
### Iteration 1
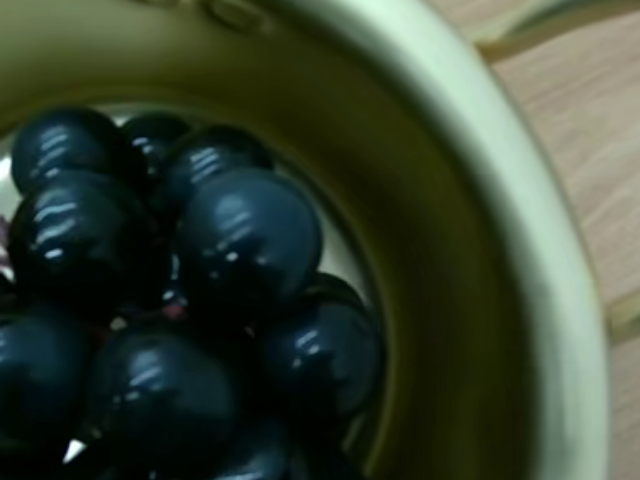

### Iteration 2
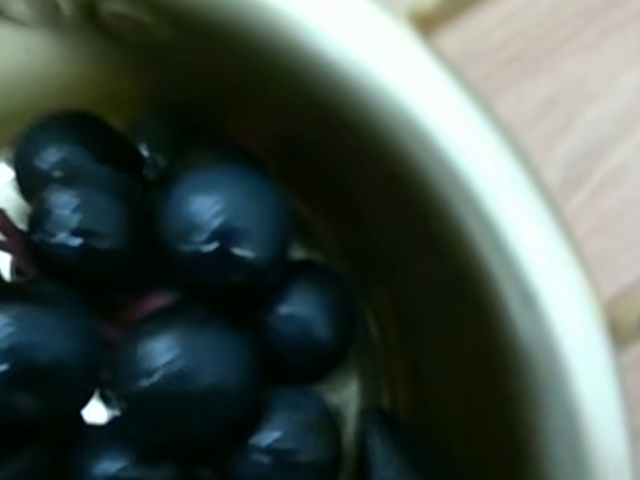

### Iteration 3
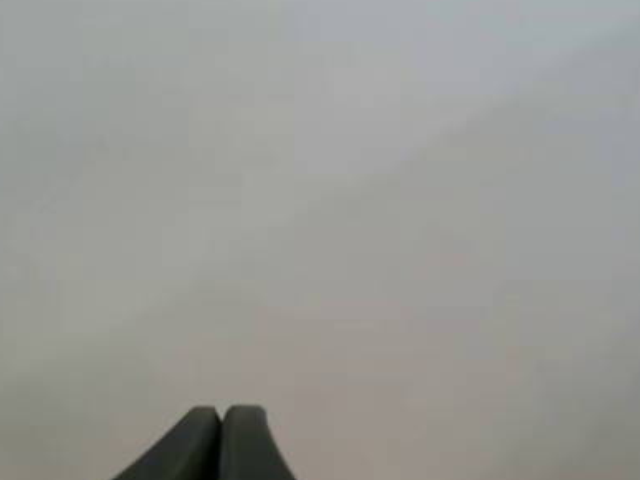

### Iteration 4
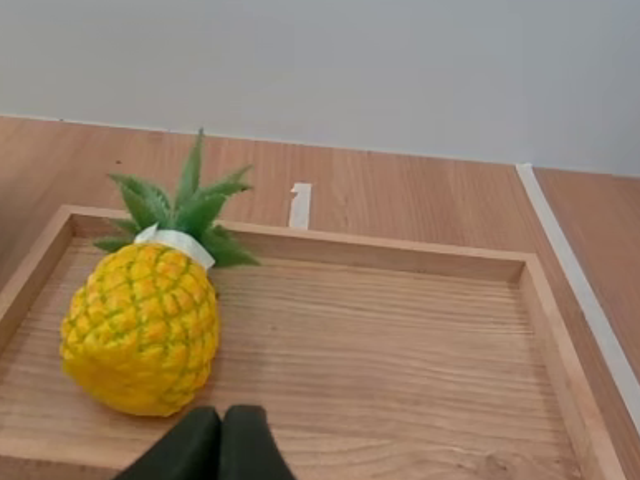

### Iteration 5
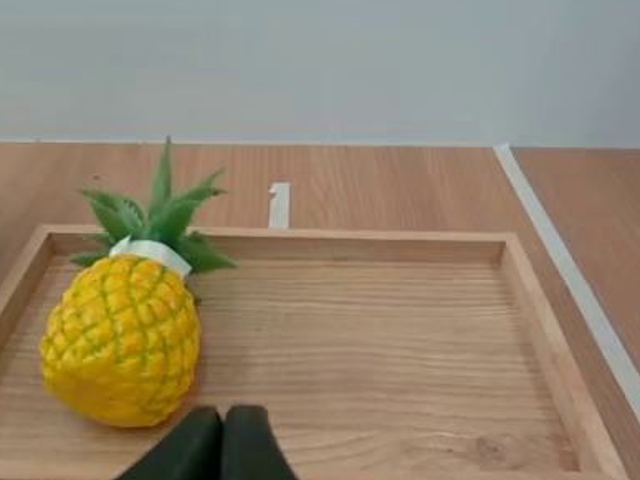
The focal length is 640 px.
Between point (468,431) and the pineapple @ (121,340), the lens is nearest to the pineapple @ (121,340).
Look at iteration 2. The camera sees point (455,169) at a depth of 79 mm.
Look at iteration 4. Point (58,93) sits 472 mm from the camera.
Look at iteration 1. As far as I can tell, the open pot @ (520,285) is 98 mm from the camera.
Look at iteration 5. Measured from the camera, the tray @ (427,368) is 287 mm away.
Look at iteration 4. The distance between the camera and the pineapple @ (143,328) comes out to 222 mm.
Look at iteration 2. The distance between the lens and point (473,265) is 82 mm.
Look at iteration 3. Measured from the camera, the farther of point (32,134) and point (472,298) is point (472,298).
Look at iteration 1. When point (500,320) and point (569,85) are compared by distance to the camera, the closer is point (500,320).
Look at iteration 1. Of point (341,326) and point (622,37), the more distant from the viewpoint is point (622,37).
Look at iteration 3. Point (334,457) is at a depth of 497 mm.
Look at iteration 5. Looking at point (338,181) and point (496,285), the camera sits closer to point (496,285).
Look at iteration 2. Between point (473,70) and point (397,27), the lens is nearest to point (397,27).
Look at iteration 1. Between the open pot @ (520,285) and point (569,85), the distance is 101 mm.
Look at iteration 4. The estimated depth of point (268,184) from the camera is 433 mm.
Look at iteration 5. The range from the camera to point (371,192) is 429 mm.
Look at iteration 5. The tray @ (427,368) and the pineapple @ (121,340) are 137 mm apart.
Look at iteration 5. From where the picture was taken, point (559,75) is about 462 mm away.
